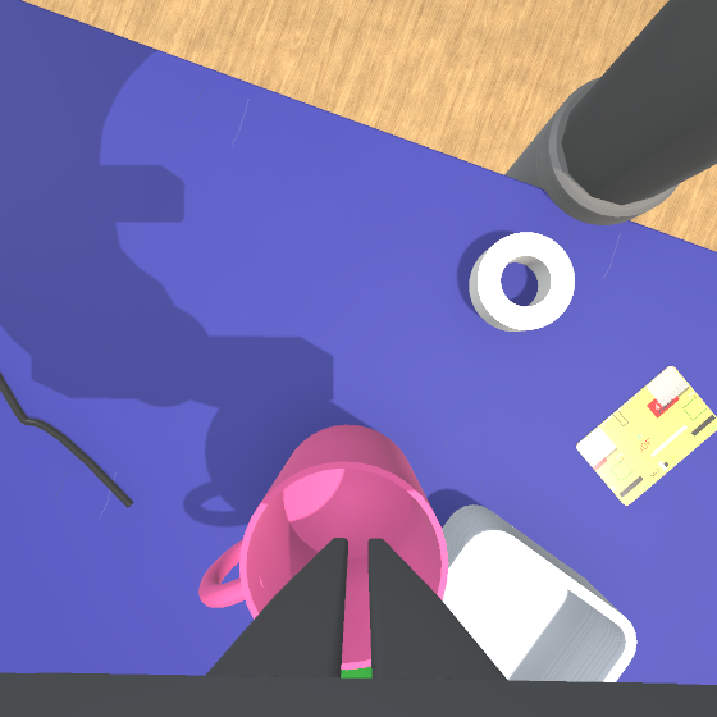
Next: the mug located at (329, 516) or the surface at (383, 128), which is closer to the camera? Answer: mug located at (329, 516)
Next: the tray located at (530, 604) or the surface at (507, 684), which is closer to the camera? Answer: surface at (507, 684)
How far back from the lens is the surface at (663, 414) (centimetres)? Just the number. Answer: 28.0
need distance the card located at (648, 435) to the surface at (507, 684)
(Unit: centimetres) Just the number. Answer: 26.2
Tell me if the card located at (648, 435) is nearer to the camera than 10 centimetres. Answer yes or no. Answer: No.
